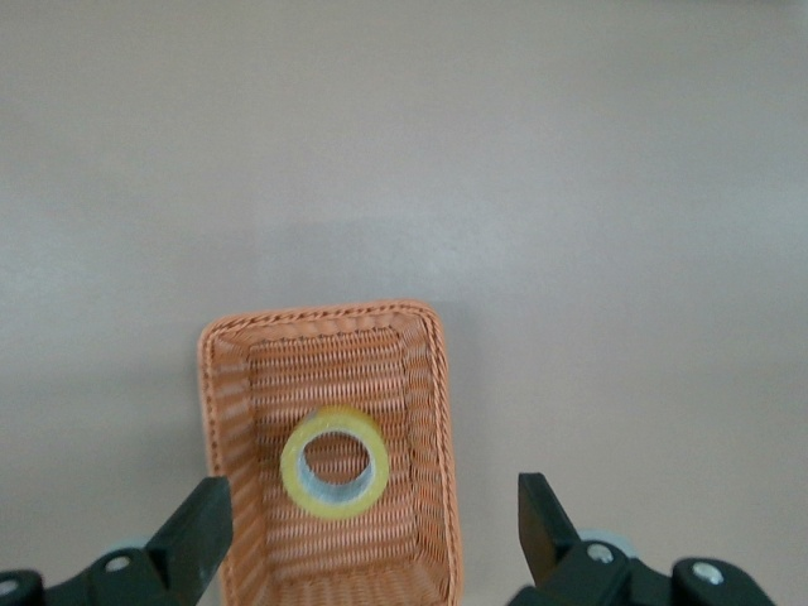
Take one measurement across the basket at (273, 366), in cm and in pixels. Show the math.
Physical span ≈ 24.4 cm
Edge pixels: (210, 469), (451, 450)
Span in the image = sqrt((451 - 210)^2 + (469 - 450)^2) = 242 px
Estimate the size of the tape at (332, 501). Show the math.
Physical span ≈ 11.9 cm
Edge pixels: (334, 407), (334, 519)
Span in the image = 519 - 407 = 112 px
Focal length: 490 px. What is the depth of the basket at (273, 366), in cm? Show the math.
Distance from the camera = focal length * physical span / span in the image = 490 * 24.4 / 242 = 49.4 cm
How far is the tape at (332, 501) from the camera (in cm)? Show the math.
Distance from the camera = focal length * physical span / span in the image = 490 * 11.9 / 112 = 52.1 cm
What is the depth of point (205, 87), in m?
0.53
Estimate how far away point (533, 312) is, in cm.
57.1
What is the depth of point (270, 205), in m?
0.54
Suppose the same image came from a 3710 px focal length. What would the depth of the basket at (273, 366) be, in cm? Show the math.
Distance from the camera = focal length * physical span / span in the image = 3710 * 24.4 / 242 = 374.1 cm
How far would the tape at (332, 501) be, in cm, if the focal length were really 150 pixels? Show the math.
Distance from the camera = focal length * physical span / span in the image = 150 * 11.9 / 112 = 15.9 cm
